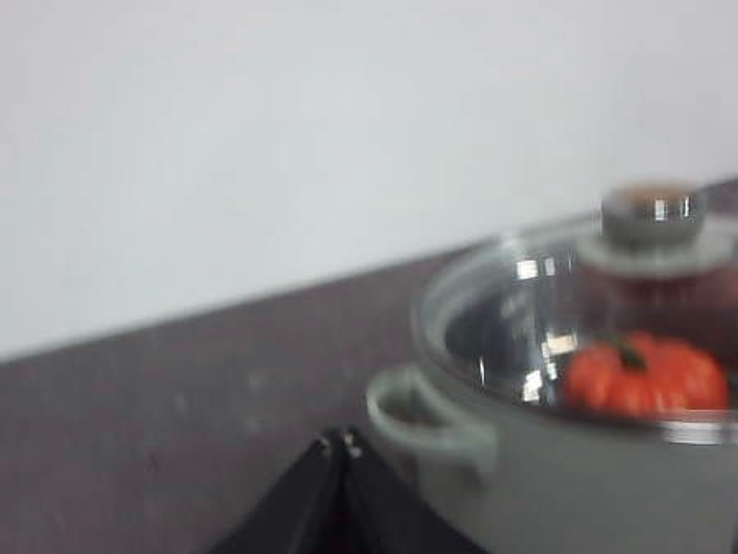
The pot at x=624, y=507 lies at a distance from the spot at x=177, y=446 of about 15 in.
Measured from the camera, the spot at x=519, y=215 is 38 in away.
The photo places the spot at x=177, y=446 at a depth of 22 in.
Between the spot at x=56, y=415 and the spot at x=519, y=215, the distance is 24 in.
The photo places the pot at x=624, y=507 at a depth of 11 in.
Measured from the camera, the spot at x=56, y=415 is 25 in away.
